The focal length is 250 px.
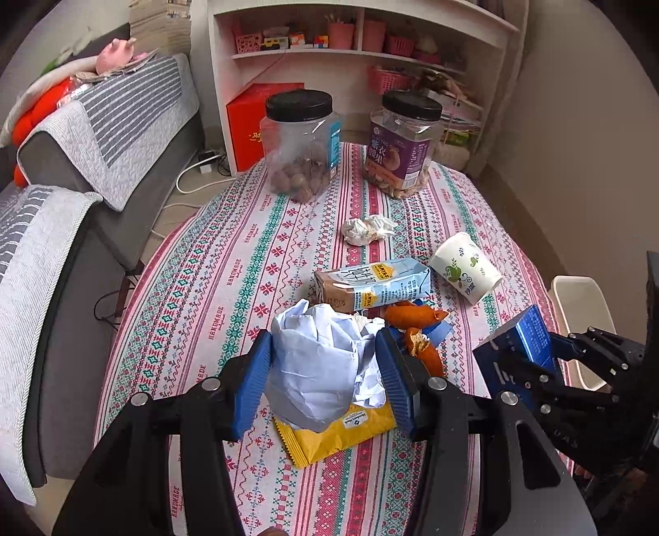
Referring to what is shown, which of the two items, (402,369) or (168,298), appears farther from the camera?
(168,298)

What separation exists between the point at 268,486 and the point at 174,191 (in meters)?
0.974

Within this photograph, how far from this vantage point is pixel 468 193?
433 millimetres

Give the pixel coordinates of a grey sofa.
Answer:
[54,231]

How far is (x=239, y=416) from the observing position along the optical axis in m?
0.064

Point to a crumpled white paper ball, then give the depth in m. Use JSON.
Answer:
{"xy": [317, 371], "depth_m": 0.103}

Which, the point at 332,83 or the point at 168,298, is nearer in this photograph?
the point at 168,298

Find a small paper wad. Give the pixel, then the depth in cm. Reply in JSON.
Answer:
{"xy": [369, 229], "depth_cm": 31.6}

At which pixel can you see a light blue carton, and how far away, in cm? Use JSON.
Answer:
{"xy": [371, 285], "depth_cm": 24.8}

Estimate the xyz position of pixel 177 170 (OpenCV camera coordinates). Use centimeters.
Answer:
(-56.1, -39.1, 79.6)

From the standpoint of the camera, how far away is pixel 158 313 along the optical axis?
0.873ft

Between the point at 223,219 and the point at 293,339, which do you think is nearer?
the point at 293,339

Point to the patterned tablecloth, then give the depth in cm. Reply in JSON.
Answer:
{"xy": [214, 272], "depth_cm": 30.9}

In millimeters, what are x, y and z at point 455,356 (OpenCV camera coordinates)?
(150, 96, 250)

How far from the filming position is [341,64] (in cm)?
86.4

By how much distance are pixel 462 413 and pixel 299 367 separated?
69 millimetres

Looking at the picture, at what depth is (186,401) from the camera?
0.062m

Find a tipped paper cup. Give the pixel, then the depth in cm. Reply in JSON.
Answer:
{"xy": [466, 268], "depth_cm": 26.7}

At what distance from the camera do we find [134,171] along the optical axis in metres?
0.511

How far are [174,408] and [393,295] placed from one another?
222mm

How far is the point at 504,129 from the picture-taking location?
0.737m

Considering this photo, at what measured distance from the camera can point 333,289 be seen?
239 mm

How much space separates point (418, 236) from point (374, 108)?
1.033 meters
